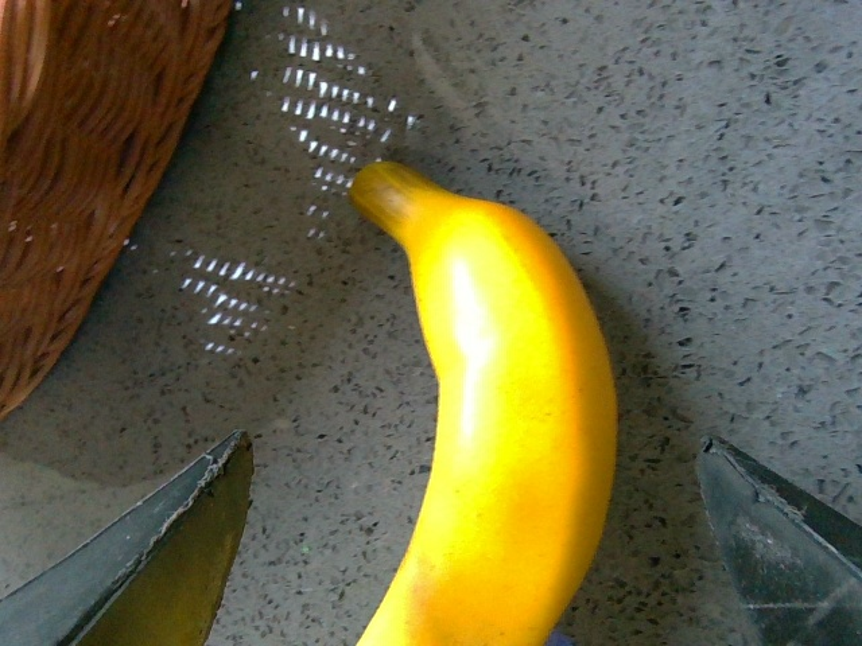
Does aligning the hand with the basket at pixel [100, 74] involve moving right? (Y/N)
N
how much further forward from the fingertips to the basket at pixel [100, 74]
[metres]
0.07 m
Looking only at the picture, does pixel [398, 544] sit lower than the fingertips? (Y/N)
Y
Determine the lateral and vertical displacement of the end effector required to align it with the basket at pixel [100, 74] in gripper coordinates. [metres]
0.09 m left / 0.06 m up
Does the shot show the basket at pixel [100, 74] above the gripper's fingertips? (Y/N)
Y
